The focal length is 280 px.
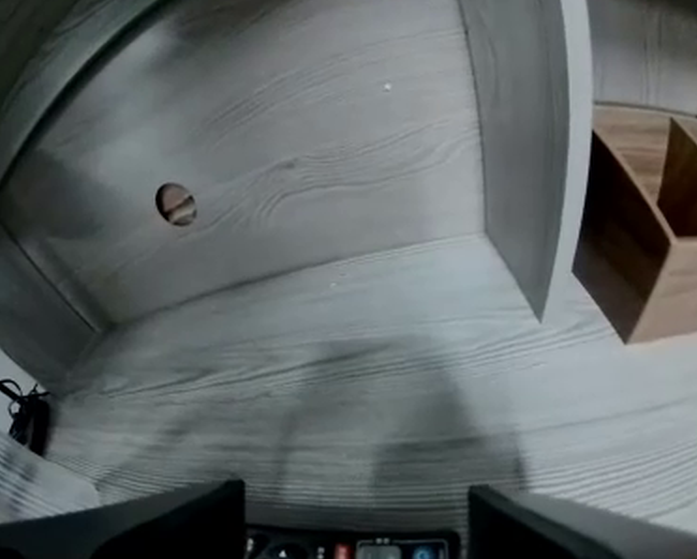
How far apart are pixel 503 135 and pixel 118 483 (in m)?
0.384

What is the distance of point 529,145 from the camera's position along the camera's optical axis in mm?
141

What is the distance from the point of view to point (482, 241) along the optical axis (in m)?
0.254

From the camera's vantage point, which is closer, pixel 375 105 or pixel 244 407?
pixel 244 407

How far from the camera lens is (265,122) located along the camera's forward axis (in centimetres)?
23.6

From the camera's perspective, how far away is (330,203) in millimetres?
275

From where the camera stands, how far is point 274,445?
143mm

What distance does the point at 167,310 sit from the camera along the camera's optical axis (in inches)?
14.23

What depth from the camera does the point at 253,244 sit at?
1.003ft

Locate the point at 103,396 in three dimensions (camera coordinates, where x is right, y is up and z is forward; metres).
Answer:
(-0.288, -0.120, 0.246)

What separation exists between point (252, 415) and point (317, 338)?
75mm

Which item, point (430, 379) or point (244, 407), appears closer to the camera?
point (430, 379)

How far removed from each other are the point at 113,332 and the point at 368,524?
494 millimetres

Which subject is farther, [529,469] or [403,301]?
[403,301]

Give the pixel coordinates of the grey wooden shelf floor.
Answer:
(358, 346)

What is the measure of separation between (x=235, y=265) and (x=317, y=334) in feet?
0.543

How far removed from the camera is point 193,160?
256mm

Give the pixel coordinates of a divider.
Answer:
[508,85]

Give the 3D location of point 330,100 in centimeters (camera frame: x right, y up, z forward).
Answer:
(-1.4, 14.8, 22.4)
